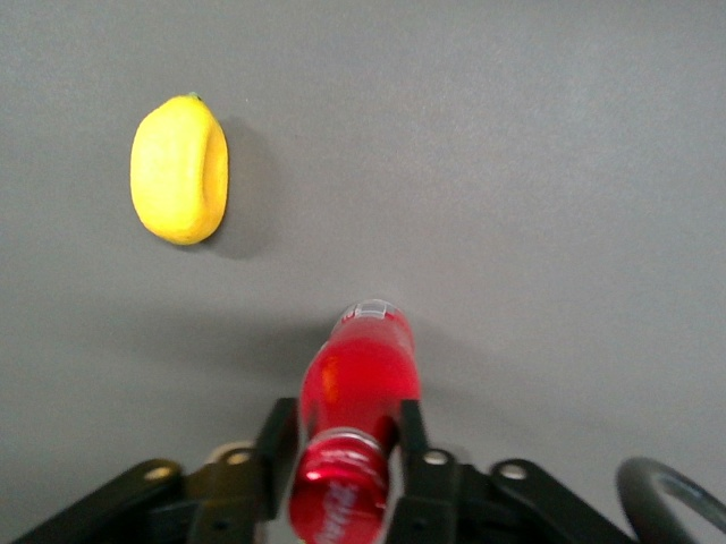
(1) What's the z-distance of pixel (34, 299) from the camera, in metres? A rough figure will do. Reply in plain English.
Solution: From the viewpoint of this photo, pixel (34, 299) is 0.29 m away.
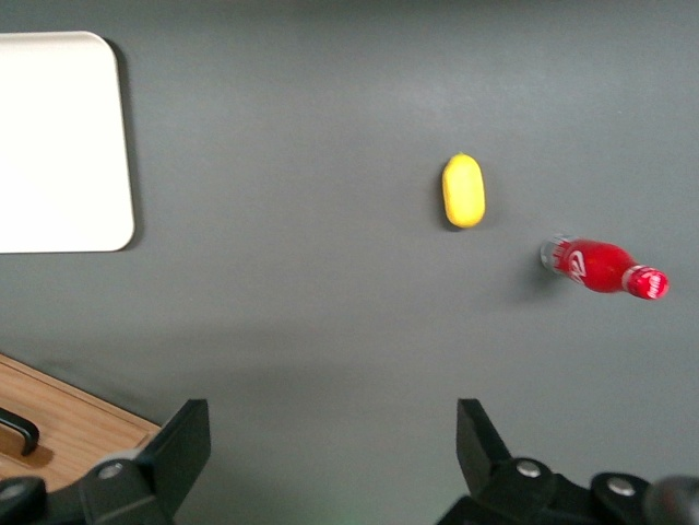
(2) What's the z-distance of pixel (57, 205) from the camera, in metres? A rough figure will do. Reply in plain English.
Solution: From the viewpoint of this photo, pixel (57, 205) is 0.53 m away.
